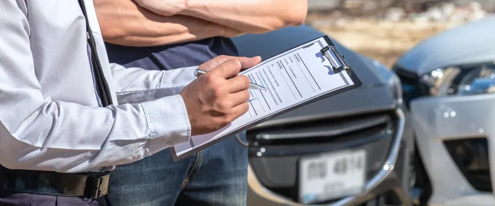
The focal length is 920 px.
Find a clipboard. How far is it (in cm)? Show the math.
Location: (325, 55)
Opposite edges: (175, 160), (345, 58)
Span in the image = √((345 - 175)² + (160 - 58)²) = 198 px
Physical span ≈ 32.4 cm
Distance = focal length · physical span / span in the image = 920 · 32.4 / 198 = 150.5 cm
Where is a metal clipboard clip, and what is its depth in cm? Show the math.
Location: (333, 62)
Opposite edges: (324, 47), (346, 70)
Span in the image = √((346 - 324)² + (70 - 47)²) = 32 px
Physical span ≈ 5.3 cm
Distance = focal length · physical span / span in the image = 920 · 5.3 / 32 = 152.4 cm
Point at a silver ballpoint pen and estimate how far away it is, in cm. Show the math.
Location: (250, 86)
Opposite edges: (194, 71), (266, 89)
Span in the image = √((266 - 194)² + (89 - 71)²) = 74 px
Physical span ≈ 12.3 cm
Distance = focal length · physical span / span in the image = 920 · 12.3 / 74 = 152.9 cm
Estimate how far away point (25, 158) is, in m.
1.36
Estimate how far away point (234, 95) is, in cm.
144.0
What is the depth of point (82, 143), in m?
1.37
